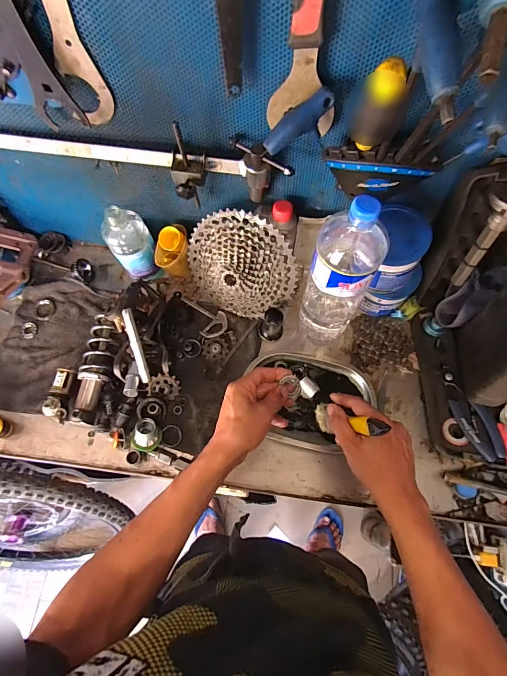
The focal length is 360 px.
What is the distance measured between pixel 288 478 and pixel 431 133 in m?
0.499

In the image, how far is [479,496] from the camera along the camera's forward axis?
55.0 cm

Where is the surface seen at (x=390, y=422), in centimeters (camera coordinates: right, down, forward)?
(17.1, 10.5, 44.4)

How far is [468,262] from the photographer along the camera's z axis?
0.529m

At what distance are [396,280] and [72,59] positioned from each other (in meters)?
0.500

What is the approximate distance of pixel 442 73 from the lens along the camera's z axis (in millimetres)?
242

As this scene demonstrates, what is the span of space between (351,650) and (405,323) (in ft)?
1.611

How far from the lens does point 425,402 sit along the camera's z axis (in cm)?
60.1

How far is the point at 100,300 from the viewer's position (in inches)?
27.12

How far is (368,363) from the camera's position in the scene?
2.100 ft

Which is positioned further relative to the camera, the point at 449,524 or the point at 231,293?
the point at 449,524

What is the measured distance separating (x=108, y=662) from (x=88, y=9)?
575mm

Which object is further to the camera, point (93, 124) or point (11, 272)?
point (93, 124)

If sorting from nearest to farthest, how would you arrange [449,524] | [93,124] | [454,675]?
[454,675]
[93,124]
[449,524]

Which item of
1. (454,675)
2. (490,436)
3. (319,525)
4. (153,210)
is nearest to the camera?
(454,675)

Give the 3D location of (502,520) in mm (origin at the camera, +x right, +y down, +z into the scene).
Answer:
(374, 273, 536)

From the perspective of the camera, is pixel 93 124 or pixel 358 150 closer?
pixel 358 150

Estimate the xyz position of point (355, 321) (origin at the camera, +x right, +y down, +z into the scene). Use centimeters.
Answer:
(19.2, -3.0, 67.3)

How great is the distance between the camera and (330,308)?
65.1 centimetres

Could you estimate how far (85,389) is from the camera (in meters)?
0.597

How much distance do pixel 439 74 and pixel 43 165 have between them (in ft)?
1.829

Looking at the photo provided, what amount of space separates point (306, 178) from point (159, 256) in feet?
0.942

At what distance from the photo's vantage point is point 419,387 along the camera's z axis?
2.024 feet
